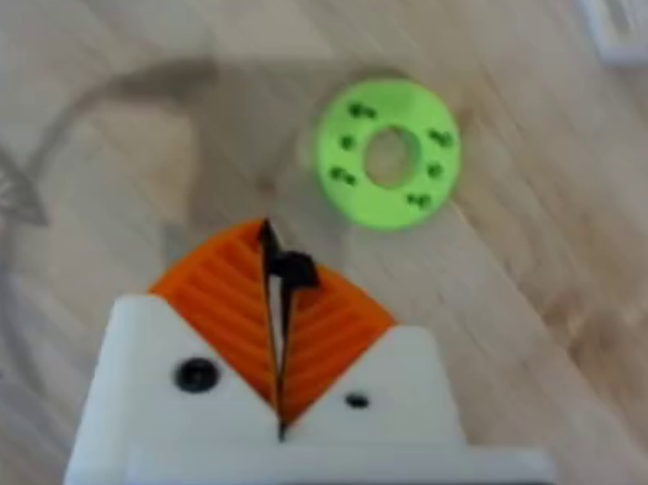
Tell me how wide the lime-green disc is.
8.7 centimetres

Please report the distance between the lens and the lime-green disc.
35.1 centimetres

